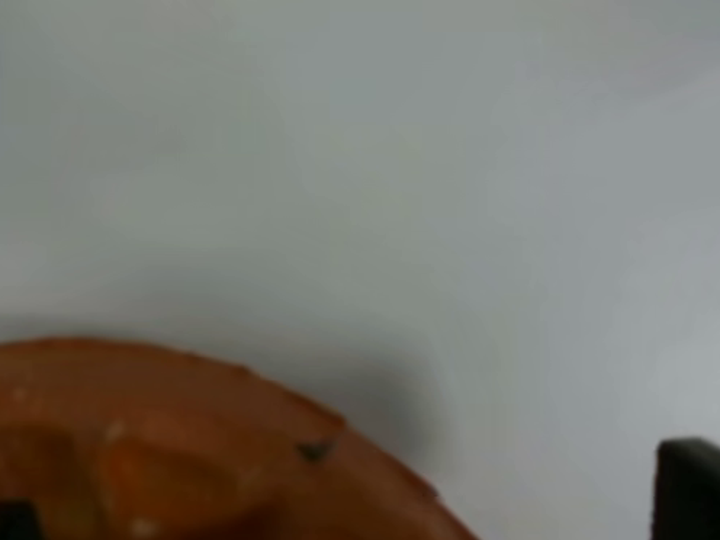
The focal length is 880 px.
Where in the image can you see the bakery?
(185, 507)

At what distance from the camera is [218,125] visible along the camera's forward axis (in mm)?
148

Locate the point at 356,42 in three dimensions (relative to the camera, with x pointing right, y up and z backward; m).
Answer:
(-0.001, 0.038, -0.150)

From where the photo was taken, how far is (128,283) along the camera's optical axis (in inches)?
5.83

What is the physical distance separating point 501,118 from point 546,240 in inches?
0.89

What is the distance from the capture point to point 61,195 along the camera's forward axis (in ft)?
0.479

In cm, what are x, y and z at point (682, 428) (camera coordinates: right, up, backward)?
(5.8, -2.9, -16.2)

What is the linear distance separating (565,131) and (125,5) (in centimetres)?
7.7

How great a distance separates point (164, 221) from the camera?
0.148m

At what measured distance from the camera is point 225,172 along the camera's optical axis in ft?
0.489

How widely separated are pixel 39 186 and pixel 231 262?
1.33 inches

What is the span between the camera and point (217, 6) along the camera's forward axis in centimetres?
14.7

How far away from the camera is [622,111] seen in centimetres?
15.7

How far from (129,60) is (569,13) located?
0.246 feet

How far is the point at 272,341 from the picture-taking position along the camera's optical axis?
0.152 metres
